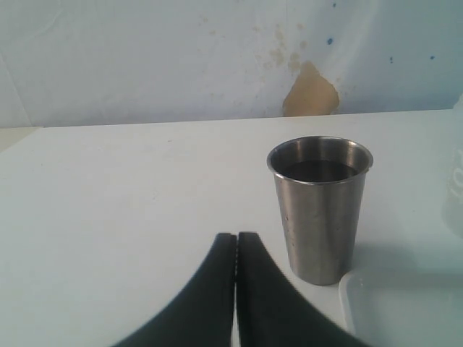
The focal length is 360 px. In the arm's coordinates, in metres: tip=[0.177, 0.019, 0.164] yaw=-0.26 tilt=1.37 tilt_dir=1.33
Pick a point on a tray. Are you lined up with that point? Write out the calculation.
Tray: pixel (391, 311)
Where the gripper would land if it went straight down: below the image
Error right in the image: about 0.119 m
Error up in the image: about 0.108 m
Image right, in the arm's axes = (cos(yaw), sin(yaw)) = (cos(-0.26), sin(-0.26)) = (0.966, -0.257)
Image up, in the arm's axes = (-sin(yaw), cos(yaw)) = (0.257, 0.966)
Move = error right * image right + error up * image up = 0.119 * (0.966, -0.257) + 0.108 * (0.257, 0.966) = (0.143, 0.074) m
Target = tip + move = (0.177, 0.019) + (0.143, 0.074) = (0.320, 0.093) m
Length of the move = sqrt(0.143^2 + 0.074^2) = 0.161 m
Lined up (within 0.02 m)? 0.161 >= 0.02, so no
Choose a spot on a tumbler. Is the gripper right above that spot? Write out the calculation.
Tumbler: pixel (320, 210)
Where the gripper would land if it went straight down: below the image
Error right in the image: about 0.062 m
Error up in the image: about 0.141 m
Image right, in the arm's axes = (cos(yaw), sin(yaw)) = (cos(-0.26), sin(-0.26)) = (0.966, -0.257)
Image up, in the arm's axes = (-sin(yaw), cos(yaw)) = (0.257, 0.966)
Move = error right * image right + error up * image up = 0.062 * (0.966, -0.257) + 0.141 * (0.257, 0.966) = (0.096, 0.120) m
Target = tip + move = (0.177, 0.019) + (0.096, 0.120) = (0.273, 0.139) m
Length of the move = sqrt(0.096^2 + 0.120^2) = 0.154 m
Lined up (within 0.02 m)? 0.154 >= 0.02, so no
